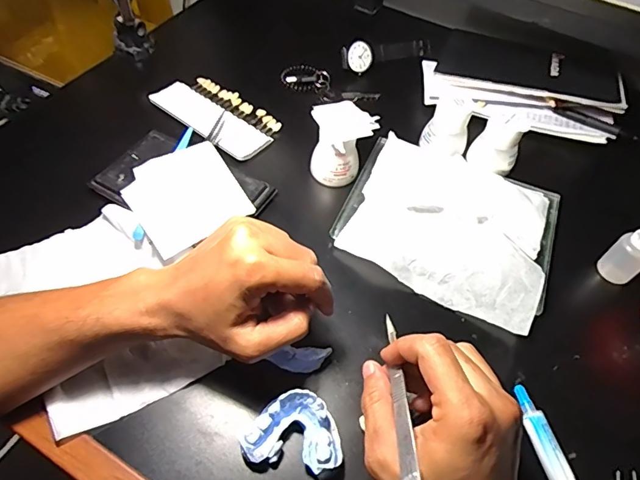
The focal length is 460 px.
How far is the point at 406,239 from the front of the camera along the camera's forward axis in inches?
16.90

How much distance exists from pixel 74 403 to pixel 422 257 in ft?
1.003

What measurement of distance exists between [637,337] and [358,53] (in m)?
0.434

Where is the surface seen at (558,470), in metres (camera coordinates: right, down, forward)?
(0.165, 0.160, 0.316)

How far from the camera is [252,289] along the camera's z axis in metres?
0.288

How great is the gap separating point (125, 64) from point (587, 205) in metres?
0.582

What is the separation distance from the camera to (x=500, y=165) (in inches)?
19.17

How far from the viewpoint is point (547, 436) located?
32.9 centimetres

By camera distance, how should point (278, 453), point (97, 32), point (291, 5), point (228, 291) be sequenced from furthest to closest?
1. point (97, 32)
2. point (291, 5)
3. point (278, 453)
4. point (228, 291)

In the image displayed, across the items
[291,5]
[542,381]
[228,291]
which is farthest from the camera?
[291,5]

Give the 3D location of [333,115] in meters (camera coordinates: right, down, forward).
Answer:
(0.013, -0.124, 0.455)

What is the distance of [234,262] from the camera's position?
0.286 meters

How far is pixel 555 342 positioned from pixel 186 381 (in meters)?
0.305

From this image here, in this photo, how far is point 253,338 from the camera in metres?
0.301

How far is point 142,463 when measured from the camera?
31.7 cm

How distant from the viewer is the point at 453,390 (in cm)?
25.2

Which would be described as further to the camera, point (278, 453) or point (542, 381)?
point (542, 381)

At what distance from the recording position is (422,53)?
0.625 meters

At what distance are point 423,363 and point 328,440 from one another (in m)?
0.096

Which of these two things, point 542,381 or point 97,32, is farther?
point 97,32

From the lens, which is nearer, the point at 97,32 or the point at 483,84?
the point at 483,84

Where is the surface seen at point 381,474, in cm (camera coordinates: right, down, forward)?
(3.5, 13.6, 26.4)

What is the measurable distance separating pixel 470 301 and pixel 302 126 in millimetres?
271
